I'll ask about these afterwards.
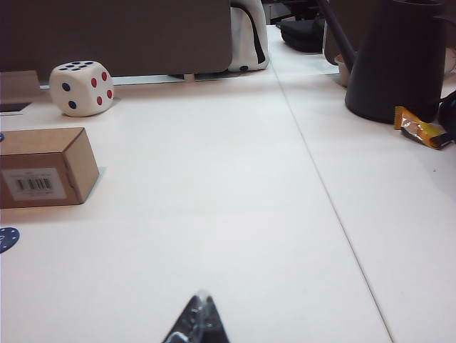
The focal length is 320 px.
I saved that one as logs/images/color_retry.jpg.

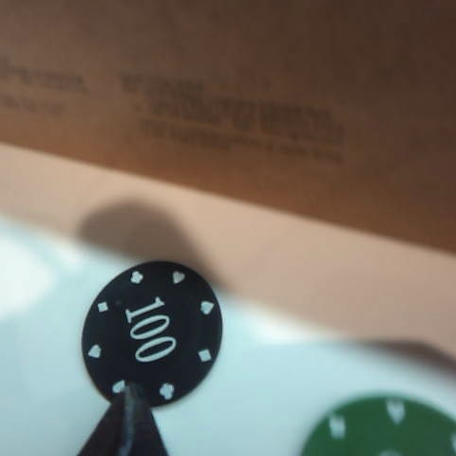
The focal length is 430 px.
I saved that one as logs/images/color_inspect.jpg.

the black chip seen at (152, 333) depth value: 4 in
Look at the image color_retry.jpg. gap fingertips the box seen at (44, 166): 12 in
